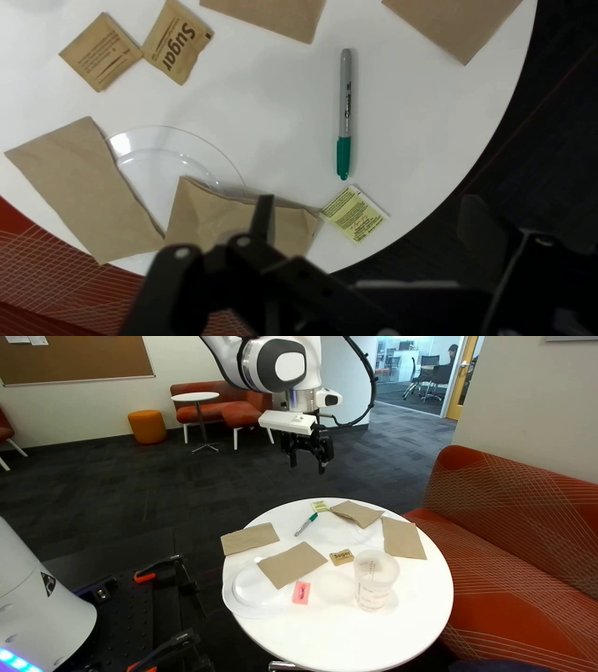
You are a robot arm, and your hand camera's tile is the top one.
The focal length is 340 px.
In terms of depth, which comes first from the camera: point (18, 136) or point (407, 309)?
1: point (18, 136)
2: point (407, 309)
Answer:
2
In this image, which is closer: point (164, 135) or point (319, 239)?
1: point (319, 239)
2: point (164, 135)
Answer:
2
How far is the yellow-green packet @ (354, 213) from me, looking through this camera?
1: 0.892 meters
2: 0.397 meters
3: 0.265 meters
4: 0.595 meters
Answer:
2
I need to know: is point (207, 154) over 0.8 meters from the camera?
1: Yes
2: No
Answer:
2
